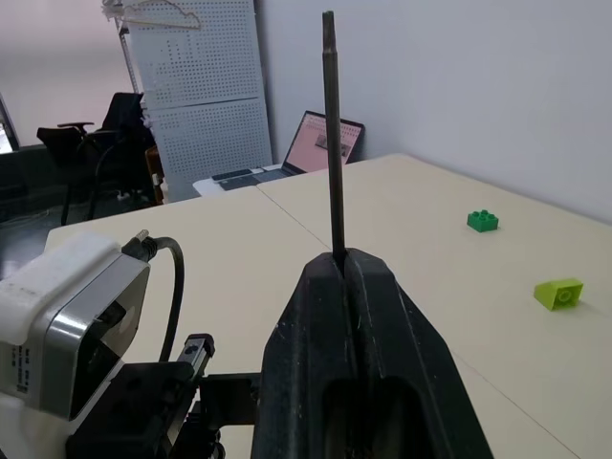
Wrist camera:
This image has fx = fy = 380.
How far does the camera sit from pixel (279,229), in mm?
610 millimeters

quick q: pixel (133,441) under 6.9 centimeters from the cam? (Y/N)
N

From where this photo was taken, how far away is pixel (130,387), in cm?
14.1 centimeters

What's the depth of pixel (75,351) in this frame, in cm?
9.6 centimeters

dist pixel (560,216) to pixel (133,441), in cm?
65.3 centimeters

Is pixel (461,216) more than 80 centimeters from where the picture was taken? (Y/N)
N

